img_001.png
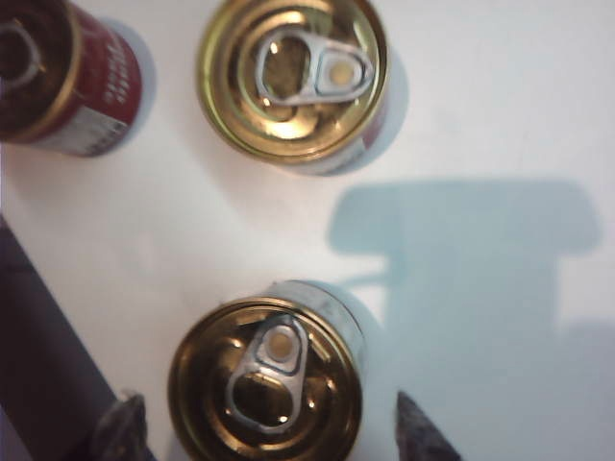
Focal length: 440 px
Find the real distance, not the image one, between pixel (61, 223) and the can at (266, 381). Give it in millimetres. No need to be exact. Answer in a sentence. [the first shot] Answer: In the real scene, pixel (61, 223) and the can at (266, 381) are separated by 111 millimetres, point to point.
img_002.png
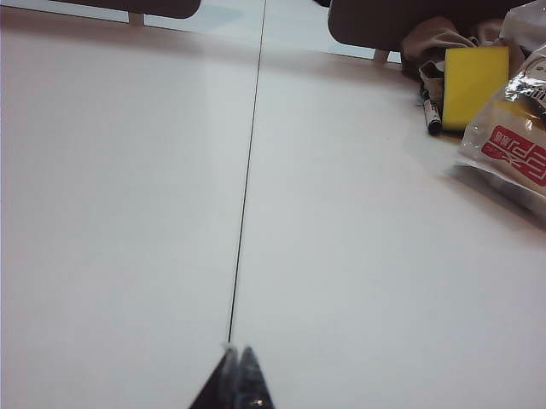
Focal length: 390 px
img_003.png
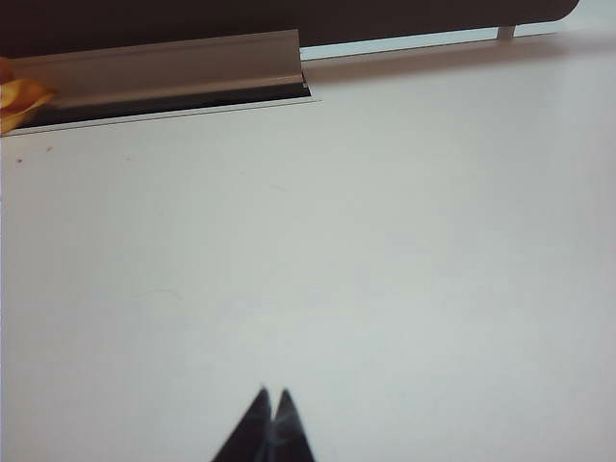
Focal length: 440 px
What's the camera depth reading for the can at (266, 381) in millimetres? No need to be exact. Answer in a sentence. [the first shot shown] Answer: The can at (266, 381) sits 121 millimetres from the camera.
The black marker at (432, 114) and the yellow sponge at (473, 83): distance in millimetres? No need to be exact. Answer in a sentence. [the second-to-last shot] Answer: The 3D distance between the black marker at (432, 114) and the yellow sponge at (473, 83) comes to 55 millimetres.
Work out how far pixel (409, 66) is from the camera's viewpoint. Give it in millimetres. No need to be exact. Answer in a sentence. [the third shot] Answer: Seen from the camera, pixel (409, 66) lies at a depth of 597 millimetres.
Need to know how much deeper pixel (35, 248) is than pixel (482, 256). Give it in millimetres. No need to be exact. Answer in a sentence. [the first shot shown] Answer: Taking pixel (482, 256) as the reference, pixel (35, 248) is farther away by 31 millimetres.
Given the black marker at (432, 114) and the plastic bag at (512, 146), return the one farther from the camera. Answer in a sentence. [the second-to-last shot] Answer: Given the black marker at (432, 114) and the plastic bag at (512, 146), the farther one from the lens is the black marker.
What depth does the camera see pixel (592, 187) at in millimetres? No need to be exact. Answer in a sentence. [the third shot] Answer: Along the camera's viewing axis, pixel (592, 187) is 348 millimetres out.
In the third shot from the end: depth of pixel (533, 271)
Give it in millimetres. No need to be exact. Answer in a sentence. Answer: Measured from the camera, pixel (533, 271) is 143 millimetres away.
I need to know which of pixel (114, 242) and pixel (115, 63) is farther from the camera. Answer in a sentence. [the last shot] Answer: Of the two, pixel (114, 242) and pixel (115, 63), the farther is pixel (115, 63).
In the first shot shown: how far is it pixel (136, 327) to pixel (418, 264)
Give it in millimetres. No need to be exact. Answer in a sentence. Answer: In the real scene, pixel (136, 327) and pixel (418, 264) are separated by 109 millimetres, point to point.
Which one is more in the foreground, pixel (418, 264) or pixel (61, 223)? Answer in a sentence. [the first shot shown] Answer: When pixel (418, 264) and pixel (61, 223) are compared by distance to the camera, the closer is pixel (418, 264).
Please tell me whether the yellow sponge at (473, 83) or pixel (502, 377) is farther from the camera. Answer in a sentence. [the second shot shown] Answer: Seen from the camera, of the yellow sponge at (473, 83) and pixel (502, 377) the further one is the yellow sponge at (473, 83).
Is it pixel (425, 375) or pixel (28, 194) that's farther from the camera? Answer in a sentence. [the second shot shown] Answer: In terms of distance to the camera, between pixel (425, 375) and pixel (28, 194) the larger belongs to pixel (28, 194).
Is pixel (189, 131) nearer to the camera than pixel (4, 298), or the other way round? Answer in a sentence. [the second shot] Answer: Weighing pixel (4, 298) against pixel (189, 131) for camera distance, the nearer is pixel (4, 298).
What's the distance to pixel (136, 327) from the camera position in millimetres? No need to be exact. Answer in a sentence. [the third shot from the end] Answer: The camera is separated from pixel (136, 327) by 169 millimetres.
